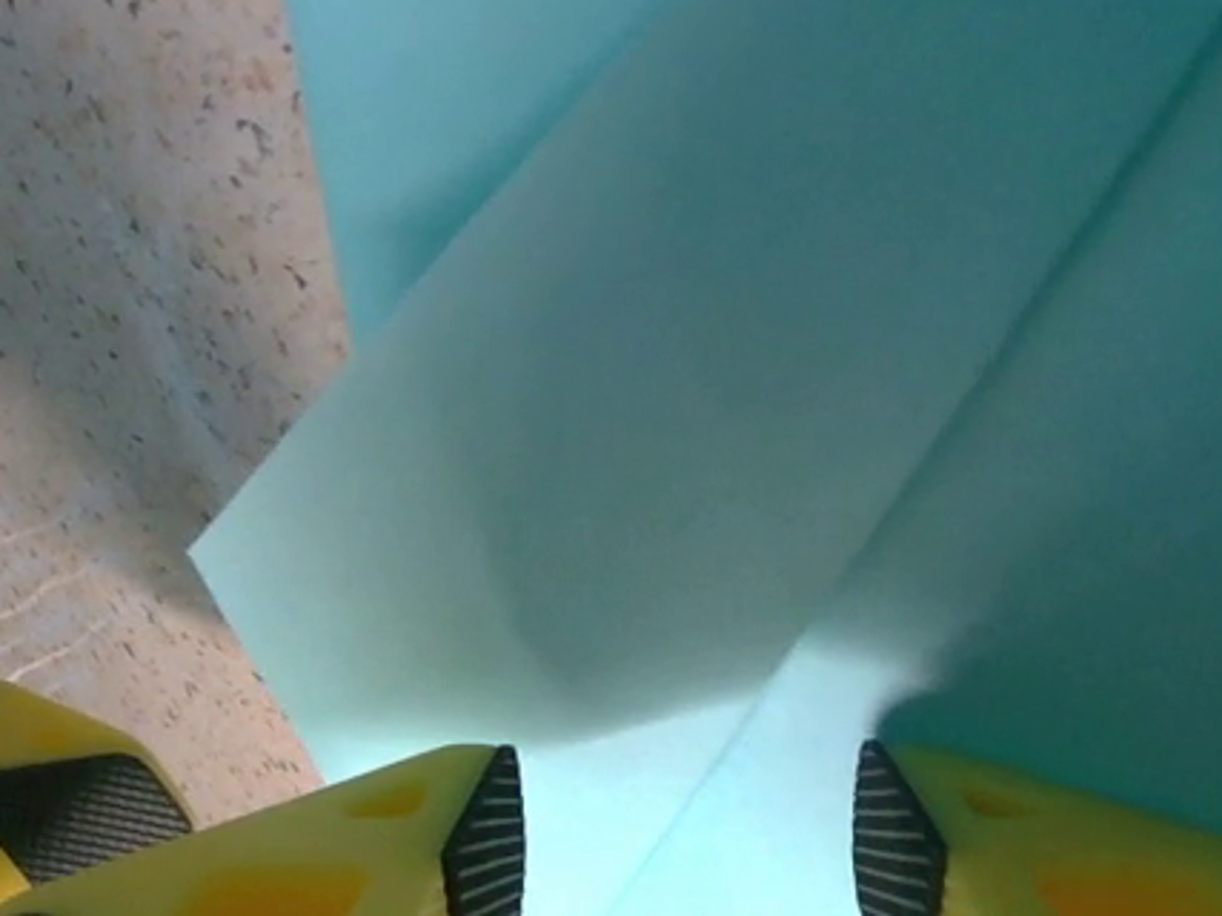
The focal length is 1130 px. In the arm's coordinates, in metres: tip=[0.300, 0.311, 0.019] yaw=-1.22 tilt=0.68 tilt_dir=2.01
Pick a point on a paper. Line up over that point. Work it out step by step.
Paper: at (1034, 227)
Spot straight below the gripper: (762, 726)
Gap right in the image ≈ 0.018 m
Gap up in the image ≈ 0.051 m
Image right, in the arm's axes = (cos(yaw), sin(yaw)) = (cos(-1.22), sin(-1.22)) = (0.344, -0.939)
Image up, in the arm's axes = (-sin(yaw), cos(yaw)) = (0.939, 0.344)
Move = gap right × image right + gap up × image up = 0.018 × (0.344, -0.939) + 0.051 × (0.939, 0.344) = (0.054, 0.001) m
New position = tip + move = (0.300, 0.311) + (0.054, 0.001) = (0.354, 0.312) m
Length of the move = √(0.054² + 0.001²) = 0.054 m
Lined up before moving (within 0.02 m)? 0.054 ≥ 0.02, so no
